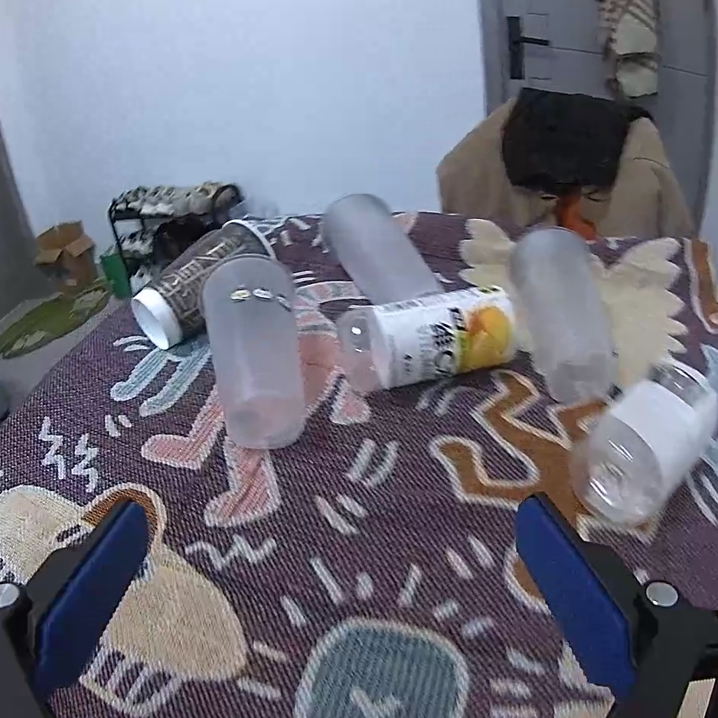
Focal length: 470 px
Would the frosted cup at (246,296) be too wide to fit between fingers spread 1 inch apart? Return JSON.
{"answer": true}
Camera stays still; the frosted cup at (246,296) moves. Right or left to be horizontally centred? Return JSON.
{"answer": "right"}
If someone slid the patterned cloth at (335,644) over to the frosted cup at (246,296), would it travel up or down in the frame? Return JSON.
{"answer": "up"}
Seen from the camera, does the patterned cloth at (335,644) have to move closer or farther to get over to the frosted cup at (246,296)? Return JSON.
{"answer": "farther"}
